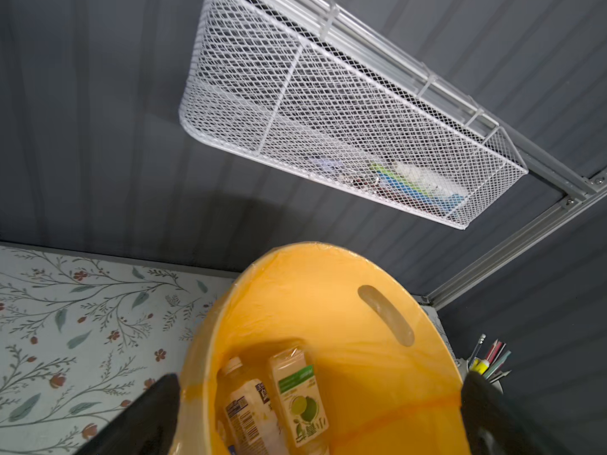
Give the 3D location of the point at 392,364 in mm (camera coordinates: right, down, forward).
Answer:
(114, 163, 356)

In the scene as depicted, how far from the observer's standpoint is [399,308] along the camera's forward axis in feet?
1.119

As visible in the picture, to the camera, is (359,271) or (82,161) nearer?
(359,271)

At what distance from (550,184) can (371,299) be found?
1.643 ft

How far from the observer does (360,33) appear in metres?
0.298

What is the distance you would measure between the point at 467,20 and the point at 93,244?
63.0 centimetres

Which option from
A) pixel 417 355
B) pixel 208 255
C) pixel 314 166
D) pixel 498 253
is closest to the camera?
pixel 314 166

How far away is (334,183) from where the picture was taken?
0.300m

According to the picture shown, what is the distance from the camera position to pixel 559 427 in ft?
1.856

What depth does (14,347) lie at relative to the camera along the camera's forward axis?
387 mm

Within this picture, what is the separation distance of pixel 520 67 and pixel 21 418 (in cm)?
74.6

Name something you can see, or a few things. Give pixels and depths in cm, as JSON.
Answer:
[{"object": "lime-label bottle", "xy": [299, 407], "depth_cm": 40.1}, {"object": "white-label bottle", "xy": [249, 425], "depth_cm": 39.0}]

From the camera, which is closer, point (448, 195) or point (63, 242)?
point (448, 195)

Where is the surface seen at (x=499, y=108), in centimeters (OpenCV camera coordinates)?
(29.5, -16.8, 41.1)

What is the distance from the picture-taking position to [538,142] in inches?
18.53

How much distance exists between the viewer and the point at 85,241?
19.67 inches

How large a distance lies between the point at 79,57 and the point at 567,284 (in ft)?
2.971

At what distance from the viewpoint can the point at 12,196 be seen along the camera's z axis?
0.418 m
